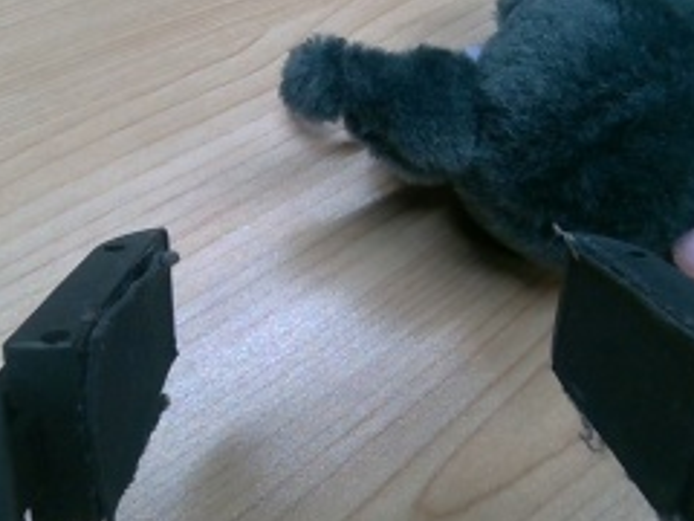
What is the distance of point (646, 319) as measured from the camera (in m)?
0.08

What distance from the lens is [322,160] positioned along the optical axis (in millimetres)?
161

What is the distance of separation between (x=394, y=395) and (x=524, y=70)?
0.221 ft

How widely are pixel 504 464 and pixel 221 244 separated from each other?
0.252 feet

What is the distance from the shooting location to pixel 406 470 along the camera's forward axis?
121 mm

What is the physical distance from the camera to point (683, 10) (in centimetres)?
11.6

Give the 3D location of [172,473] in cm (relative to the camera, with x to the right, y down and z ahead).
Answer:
(-3.3, 4.0, 11.8)

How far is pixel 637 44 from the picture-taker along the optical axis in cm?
11.2

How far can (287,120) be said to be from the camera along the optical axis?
168 mm

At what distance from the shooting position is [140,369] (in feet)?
0.27

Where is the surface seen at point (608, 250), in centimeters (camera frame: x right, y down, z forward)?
(3.8, -0.2, 9.4)

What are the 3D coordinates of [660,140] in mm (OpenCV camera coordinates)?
(53, -21, 109)

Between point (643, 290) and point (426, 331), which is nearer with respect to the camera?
point (643, 290)

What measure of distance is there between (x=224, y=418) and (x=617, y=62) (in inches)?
3.87

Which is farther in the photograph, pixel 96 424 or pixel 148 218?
pixel 148 218

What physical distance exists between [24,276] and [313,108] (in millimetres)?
77

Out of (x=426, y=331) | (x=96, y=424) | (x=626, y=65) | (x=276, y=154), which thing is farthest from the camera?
(x=276, y=154)

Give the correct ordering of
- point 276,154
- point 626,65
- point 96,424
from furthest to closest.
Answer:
point 276,154 → point 626,65 → point 96,424

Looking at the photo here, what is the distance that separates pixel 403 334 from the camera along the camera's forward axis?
136 mm

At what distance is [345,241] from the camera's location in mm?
148

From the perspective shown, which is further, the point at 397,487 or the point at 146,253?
the point at 397,487

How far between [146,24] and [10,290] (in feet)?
0.32

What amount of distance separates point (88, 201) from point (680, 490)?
0.13 m
